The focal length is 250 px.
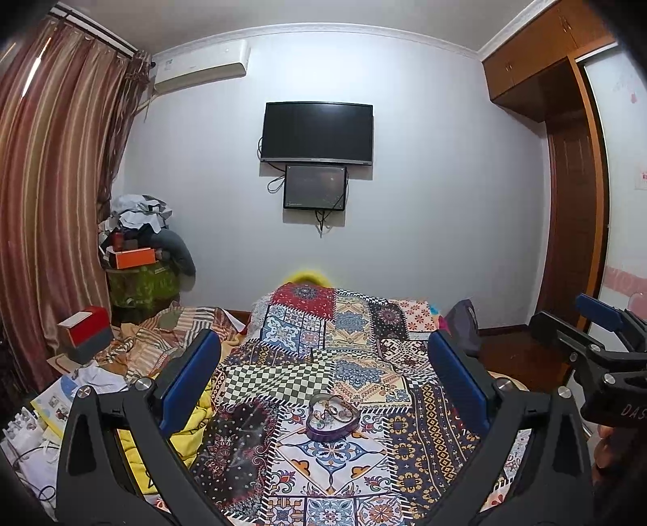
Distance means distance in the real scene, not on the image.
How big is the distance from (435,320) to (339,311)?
1.338 feet

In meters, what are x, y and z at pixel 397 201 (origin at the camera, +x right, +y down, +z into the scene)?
(0.498, -0.407, 1.623)

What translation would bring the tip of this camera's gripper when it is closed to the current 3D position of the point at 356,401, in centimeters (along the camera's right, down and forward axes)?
(6.6, 25.2, 31.5)

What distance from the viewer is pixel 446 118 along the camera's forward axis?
1489 millimetres

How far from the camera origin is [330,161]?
59.80 inches

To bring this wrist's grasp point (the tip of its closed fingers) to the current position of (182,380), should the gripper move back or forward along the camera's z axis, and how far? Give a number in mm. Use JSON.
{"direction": "back", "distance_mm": 54}

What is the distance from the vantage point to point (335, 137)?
1.49m

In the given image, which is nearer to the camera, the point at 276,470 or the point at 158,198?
the point at 276,470

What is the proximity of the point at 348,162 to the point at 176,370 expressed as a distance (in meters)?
1.61

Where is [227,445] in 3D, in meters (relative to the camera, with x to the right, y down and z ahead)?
(-0.173, 0.330, 0.329)

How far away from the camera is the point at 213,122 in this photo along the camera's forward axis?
152.4 centimetres

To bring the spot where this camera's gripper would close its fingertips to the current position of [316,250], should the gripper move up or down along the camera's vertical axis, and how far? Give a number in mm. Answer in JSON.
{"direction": "up", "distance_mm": 103}

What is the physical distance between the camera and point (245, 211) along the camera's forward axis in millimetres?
1652

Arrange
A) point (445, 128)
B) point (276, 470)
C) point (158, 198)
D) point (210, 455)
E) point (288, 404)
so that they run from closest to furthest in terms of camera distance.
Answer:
point (276, 470), point (210, 455), point (288, 404), point (445, 128), point (158, 198)

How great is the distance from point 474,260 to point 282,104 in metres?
1.83

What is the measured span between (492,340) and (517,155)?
1634mm

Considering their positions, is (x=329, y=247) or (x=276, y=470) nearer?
(x=276, y=470)

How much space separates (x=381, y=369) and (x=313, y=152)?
1.37m

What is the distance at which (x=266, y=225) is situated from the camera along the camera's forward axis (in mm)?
1671

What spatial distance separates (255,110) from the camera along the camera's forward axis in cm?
151.1

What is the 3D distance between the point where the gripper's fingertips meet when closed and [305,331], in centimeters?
74.0

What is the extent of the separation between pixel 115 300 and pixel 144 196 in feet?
2.63

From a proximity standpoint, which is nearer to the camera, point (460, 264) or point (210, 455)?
point (210, 455)

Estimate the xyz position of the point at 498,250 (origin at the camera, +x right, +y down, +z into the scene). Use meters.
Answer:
(1.416, -0.084, 1.667)

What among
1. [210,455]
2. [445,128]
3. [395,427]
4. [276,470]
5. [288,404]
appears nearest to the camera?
[276,470]

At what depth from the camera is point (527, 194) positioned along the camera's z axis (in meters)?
1.57

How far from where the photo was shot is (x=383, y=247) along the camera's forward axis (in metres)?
1.69
